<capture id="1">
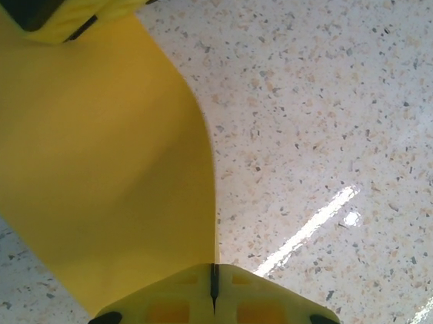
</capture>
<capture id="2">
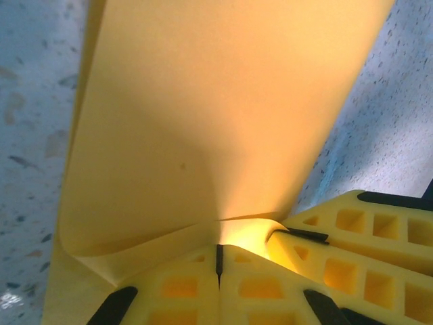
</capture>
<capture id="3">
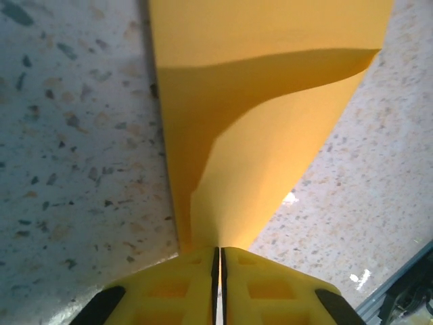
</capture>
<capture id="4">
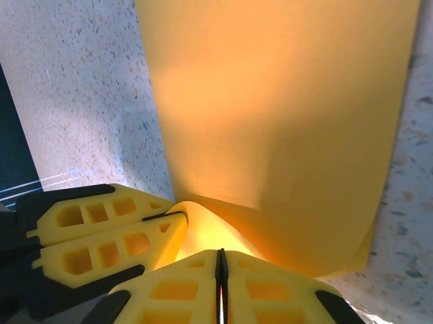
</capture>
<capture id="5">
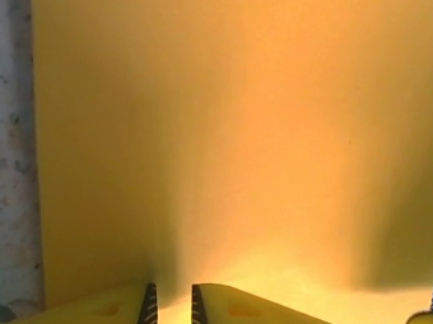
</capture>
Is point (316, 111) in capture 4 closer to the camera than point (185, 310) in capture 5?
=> yes
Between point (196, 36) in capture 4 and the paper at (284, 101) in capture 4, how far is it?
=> 1.7 inches
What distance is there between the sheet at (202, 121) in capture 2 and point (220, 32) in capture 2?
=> 0.8 inches
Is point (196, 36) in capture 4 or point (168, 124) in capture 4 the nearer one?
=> point (196, 36) in capture 4
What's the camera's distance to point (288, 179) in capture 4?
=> 3.4 inches
